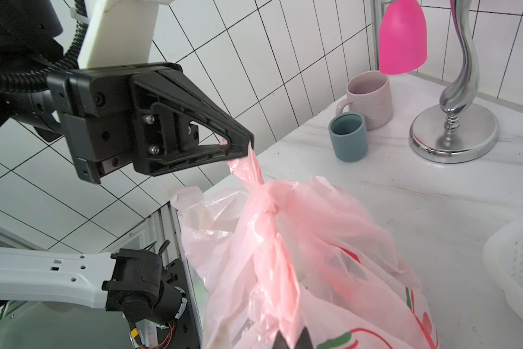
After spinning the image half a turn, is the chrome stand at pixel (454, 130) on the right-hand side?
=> No
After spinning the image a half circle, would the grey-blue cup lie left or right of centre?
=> Left
